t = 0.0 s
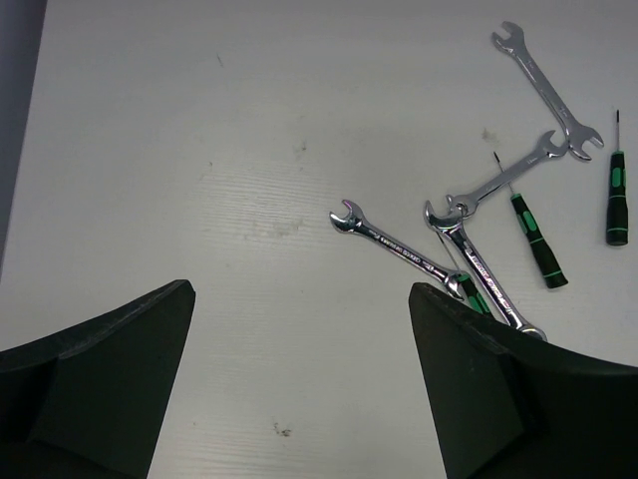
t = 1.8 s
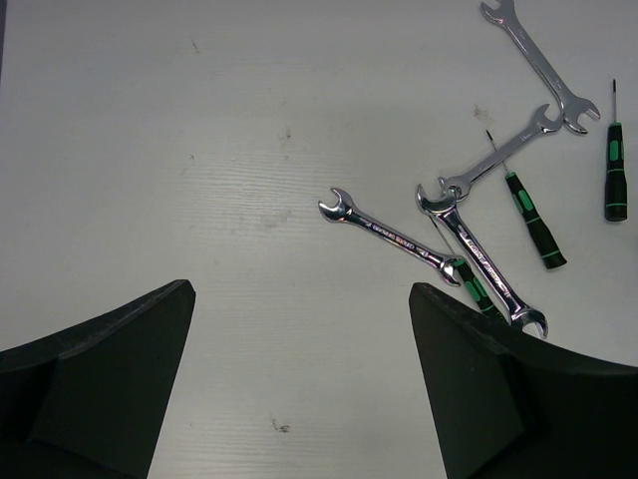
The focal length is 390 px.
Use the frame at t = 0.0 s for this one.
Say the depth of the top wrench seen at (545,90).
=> 40.9 centimetres
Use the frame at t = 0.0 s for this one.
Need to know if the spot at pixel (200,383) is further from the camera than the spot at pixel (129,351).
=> Yes
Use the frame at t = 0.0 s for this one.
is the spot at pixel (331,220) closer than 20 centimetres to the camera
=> No
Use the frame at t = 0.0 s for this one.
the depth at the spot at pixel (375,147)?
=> 39.8 centimetres
